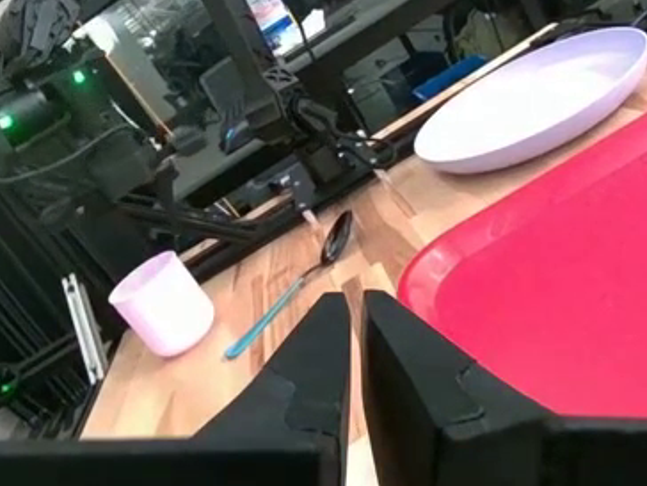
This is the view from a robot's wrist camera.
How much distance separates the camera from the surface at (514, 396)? 6.6cm.
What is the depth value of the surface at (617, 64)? 60.0cm.
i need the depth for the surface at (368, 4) 136.2cm.
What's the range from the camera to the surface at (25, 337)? 346.3cm.
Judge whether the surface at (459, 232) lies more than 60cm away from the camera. No.
